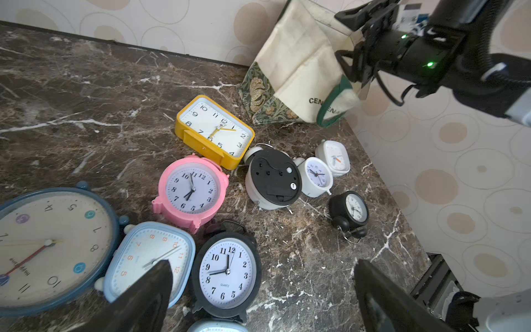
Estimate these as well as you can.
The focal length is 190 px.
As viewed by the camera, the gripper fingers sit, relative to the yellow clock at <209, 129>, on the right.
camera-frame move from the black round clock at <225, 275> to the yellow clock at <209, 129>: 2.2 inches left, 8.8 inches up and 4.2 inches forward
